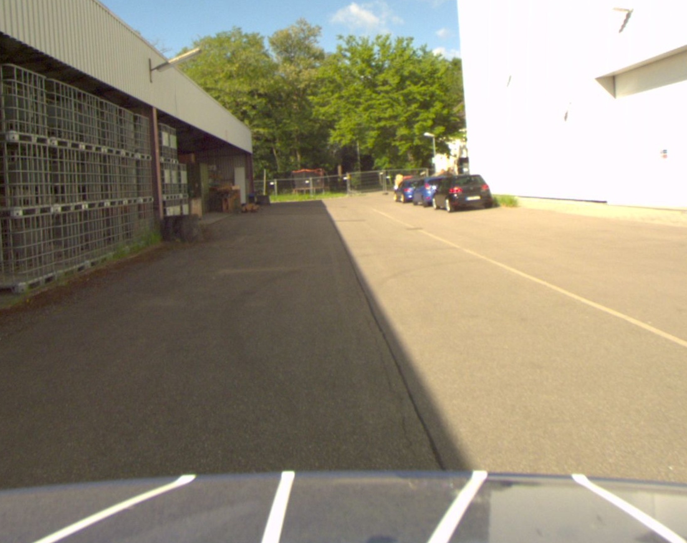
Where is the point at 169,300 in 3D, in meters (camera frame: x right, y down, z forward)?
(-2.66, 0.41, 8.48)

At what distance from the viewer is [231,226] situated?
2212 centimetres

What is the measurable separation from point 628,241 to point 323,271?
21.4 ft

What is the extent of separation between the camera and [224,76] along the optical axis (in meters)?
47.2

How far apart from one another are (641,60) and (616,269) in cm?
1044

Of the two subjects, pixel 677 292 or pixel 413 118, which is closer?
pixel 677 292

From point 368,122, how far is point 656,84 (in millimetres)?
34426

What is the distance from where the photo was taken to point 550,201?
24.6m

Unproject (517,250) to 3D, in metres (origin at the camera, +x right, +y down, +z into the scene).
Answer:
(3.62, -0.51, 12.59)

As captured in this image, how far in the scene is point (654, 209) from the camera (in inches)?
719

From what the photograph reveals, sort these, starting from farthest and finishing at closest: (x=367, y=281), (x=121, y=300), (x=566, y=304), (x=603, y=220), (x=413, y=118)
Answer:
(x=413, y=118) > (x=603, y=220) > (x=367, y=281) > (x=121, y=300) > (x=566, y=304)

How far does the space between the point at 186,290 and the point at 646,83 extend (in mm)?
16128

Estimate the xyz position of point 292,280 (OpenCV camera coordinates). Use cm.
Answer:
(-95, 12, 995)

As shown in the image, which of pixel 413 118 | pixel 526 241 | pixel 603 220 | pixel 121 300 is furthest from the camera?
pixel 413 118

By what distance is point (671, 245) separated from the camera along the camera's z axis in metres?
11.5

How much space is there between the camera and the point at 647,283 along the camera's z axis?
27.9 feet

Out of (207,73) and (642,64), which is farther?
(207,73)

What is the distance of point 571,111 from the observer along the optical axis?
857 inches

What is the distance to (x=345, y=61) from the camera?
54.6 m

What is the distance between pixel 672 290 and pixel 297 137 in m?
56.2

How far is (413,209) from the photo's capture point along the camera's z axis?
2863 cm

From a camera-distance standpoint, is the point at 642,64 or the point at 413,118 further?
the point at 413,118

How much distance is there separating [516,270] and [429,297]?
276 centimetres
